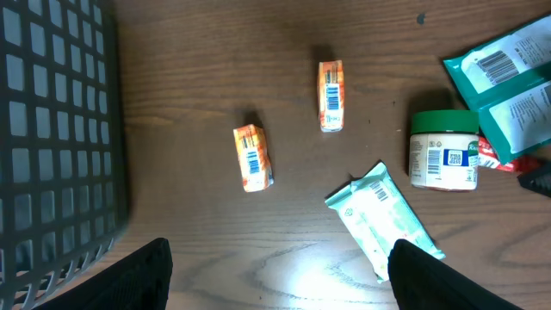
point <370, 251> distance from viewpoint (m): 0.332
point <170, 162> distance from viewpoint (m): 0.377
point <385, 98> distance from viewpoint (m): 0.354
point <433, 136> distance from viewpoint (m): 0.290
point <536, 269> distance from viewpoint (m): 0.337
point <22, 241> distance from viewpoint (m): 0.213
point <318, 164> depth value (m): 0.361
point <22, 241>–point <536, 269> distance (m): 0.530
